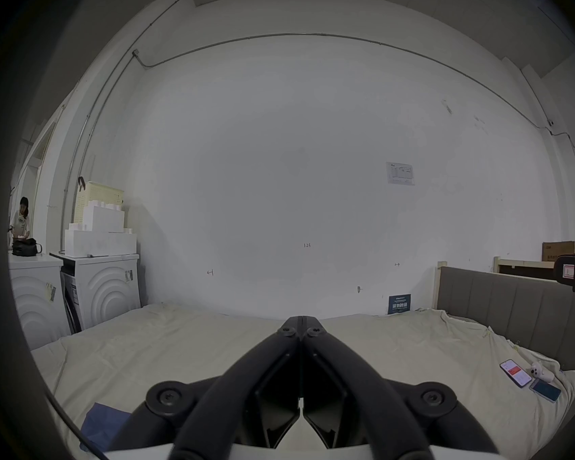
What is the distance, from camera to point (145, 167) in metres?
1.314

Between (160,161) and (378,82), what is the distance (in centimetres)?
195.5

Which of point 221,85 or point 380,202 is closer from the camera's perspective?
point 380,202

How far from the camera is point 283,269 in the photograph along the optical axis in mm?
1170

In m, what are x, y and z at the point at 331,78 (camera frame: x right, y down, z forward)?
(0.341, -1.270, 1.249)

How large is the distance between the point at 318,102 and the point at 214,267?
1.407 meters

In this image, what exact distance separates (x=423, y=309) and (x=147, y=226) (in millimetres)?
2119

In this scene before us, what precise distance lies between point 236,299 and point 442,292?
1362mm

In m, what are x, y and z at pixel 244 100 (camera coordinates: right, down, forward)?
(-0.355, -1.025, 1.277)

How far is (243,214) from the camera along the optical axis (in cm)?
121.3

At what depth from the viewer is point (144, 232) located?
1.268m

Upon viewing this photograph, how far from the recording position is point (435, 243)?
110.7 centimetres

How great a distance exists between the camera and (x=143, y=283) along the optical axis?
123.8 centimetres

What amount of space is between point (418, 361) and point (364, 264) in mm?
705

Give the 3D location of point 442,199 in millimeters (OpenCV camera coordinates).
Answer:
(1162, -245, 1124)

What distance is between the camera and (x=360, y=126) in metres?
1.204

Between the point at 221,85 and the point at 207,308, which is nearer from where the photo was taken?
the point at 207,308

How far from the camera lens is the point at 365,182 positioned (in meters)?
1.175

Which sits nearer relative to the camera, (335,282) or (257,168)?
(335,282)

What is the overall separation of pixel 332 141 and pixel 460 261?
135.6 centimetres

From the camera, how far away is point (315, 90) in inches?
49.04
